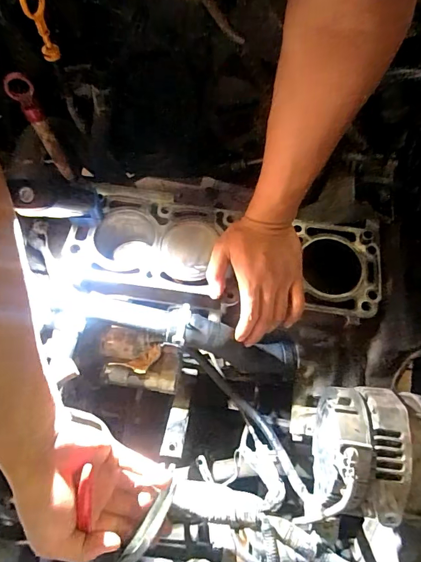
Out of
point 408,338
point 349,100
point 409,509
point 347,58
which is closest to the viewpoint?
point 347,58

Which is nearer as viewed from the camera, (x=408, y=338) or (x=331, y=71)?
(x=331, y=71)

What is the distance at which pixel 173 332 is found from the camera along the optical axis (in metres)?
0.502

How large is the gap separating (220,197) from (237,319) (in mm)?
838

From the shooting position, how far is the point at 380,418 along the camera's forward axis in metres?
0.407

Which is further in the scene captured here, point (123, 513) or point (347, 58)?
point (123, 513)

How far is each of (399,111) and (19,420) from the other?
2.100ft

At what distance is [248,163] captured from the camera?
79.6cm

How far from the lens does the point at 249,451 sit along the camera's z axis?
587 mm

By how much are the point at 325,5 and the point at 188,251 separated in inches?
12.78

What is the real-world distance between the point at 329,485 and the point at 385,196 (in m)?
0.424

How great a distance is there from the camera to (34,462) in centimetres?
33.3

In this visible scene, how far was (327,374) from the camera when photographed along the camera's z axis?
0.540 m

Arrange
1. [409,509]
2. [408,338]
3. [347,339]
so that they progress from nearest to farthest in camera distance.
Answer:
[409,509], [408,338], [347,339]

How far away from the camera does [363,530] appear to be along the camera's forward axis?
601mm

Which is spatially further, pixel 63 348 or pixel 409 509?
pixel 63 348

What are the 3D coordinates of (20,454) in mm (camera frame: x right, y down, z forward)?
(-154, 141, 328)

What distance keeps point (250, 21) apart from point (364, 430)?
53.0 centimetres

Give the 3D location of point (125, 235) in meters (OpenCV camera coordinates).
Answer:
(-0.127, -0.068, 0.595)

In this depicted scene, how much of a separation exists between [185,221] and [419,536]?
50.0 cm

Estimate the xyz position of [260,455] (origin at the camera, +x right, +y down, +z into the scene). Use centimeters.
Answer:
(7.1, 24.8, 57.4)

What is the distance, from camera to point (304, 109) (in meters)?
0.339

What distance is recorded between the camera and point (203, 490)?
599mm
